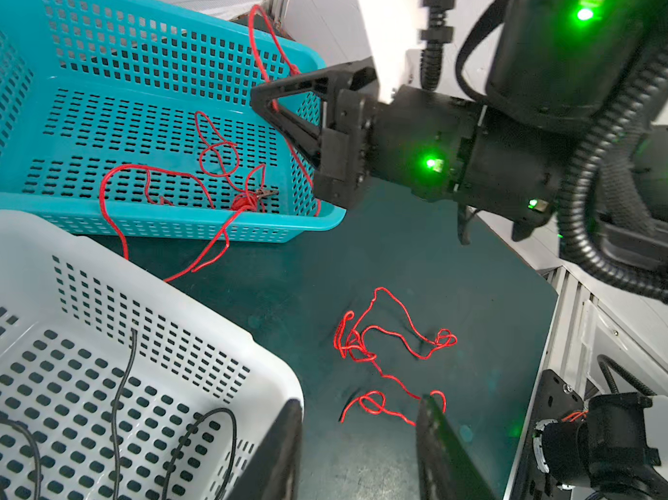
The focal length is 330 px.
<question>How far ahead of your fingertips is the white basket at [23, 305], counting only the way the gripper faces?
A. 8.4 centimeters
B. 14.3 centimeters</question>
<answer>B</answer>
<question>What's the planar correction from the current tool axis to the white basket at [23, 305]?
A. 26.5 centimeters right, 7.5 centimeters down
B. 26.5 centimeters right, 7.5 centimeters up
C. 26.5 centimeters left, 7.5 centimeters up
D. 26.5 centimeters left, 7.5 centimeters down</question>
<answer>D</answer>
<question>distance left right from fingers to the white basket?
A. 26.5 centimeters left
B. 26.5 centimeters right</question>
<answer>A</answer>
